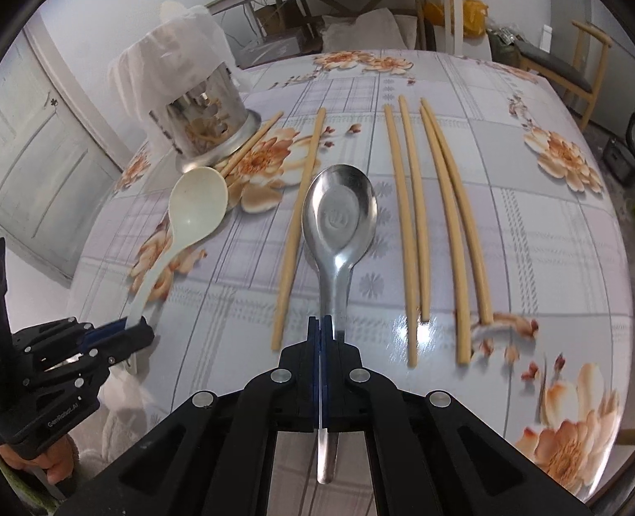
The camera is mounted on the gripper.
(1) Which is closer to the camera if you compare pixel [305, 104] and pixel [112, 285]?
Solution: I'd say pixel [112, 285].
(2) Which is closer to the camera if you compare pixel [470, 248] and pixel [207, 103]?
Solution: I'd say pixel [470, 248].
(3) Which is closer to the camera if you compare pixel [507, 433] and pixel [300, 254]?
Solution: I'd say pixel [507, 433].
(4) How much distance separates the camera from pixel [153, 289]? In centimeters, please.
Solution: Estimated at 18.0 cm.
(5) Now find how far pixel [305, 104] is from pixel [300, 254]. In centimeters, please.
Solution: Approximately 20.5 cm.
